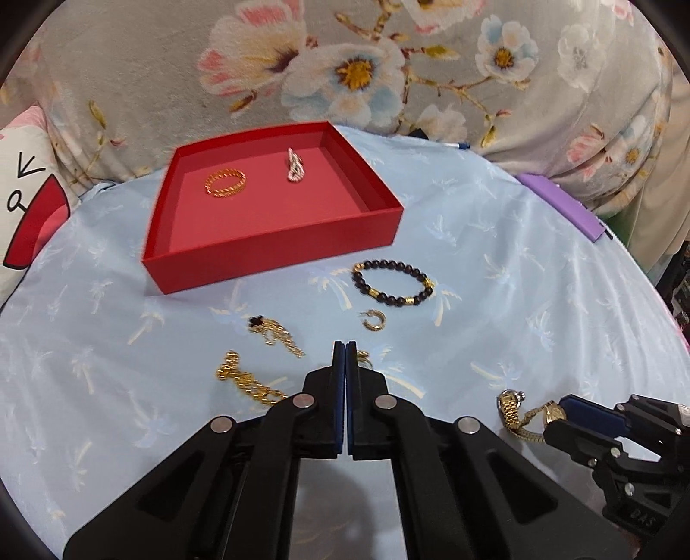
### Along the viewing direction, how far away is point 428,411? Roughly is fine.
I'd estimate 16 cm.

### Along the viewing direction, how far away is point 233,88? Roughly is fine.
I'd estimate 33 cm.

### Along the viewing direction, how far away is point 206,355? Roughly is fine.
I'd estimate 17 cm.

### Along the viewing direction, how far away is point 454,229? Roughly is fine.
I'd estimate 31 cm.

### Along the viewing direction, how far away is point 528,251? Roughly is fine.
I'd estimate 30 cm.

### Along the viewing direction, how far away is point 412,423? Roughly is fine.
I'd estimate 7 cm.

